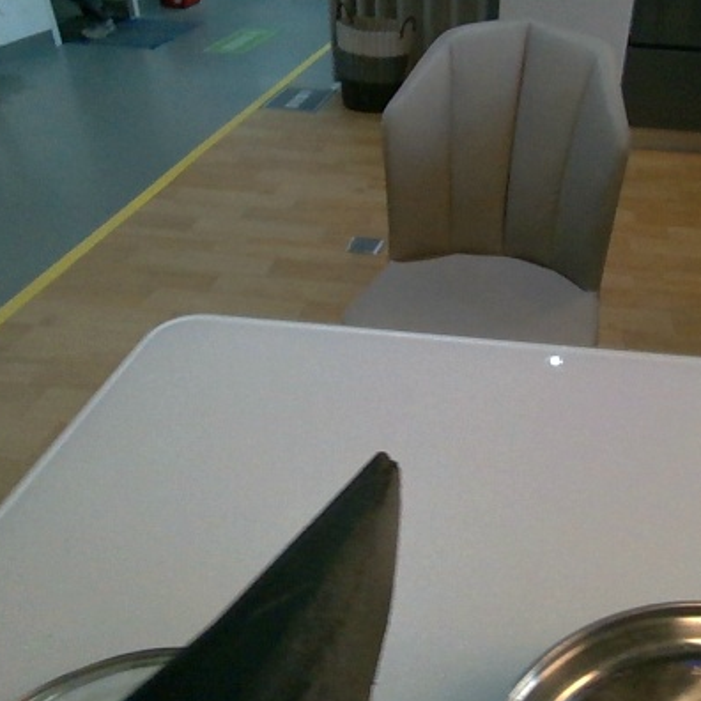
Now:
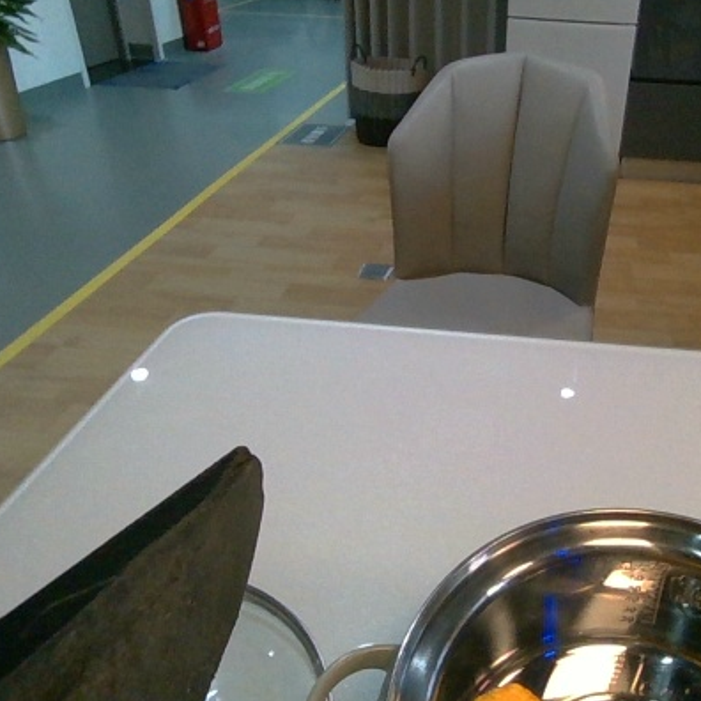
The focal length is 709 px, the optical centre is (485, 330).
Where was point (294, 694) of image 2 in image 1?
out of view
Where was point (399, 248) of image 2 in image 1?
[394, 228]
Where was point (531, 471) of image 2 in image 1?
[559, 502]
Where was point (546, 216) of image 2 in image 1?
[549, 196]
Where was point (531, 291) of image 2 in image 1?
[533, 273]
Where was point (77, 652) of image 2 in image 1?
on the gripper
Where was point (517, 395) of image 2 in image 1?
[538, 410]
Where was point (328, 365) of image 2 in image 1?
[328, 375]
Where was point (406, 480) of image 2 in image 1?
[421, 514]
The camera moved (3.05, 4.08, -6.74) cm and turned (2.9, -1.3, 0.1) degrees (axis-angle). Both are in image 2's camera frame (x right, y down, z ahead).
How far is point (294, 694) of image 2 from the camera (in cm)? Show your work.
In image 1: out of view, so can't triangulate
Estimated depth ≈ 42.9 cm
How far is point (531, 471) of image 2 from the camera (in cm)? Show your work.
In image 1: (559, 502)
Lens distortion: small
Corrected for the turn = (559, 502) rotated by (-2.9, 1.3, -0.1) degrees = (577, 541)
Shift in y = 541 - 471 = 70 px
Pixels from centre = 541 - 330 = 211 px
Depth = (focal length · move down - pixels from centre · move ahead) / shift = (709 · 4.08 - 211 · (-6.74)) / 70 = (2892.72 - (-1422.14)) / 70 = 4314.86 / 70 = 61.6 cm
